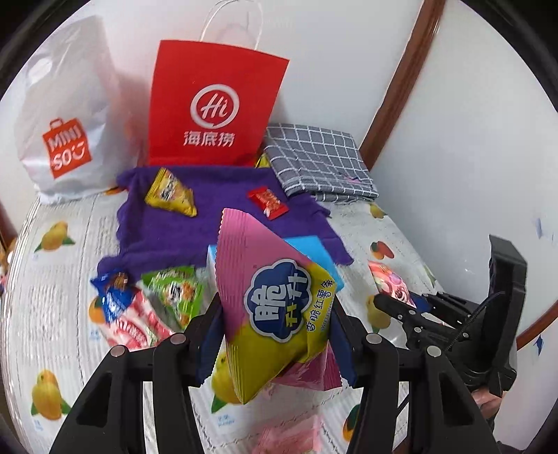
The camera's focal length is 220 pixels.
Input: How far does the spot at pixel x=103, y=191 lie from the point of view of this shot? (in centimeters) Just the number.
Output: 29.7
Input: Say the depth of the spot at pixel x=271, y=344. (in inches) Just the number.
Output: 3.6
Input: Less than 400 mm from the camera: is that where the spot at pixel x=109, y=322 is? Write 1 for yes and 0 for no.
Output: 1
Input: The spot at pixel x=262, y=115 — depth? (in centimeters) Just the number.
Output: 35.5
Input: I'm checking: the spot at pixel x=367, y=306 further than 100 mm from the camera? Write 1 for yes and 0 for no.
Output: 1
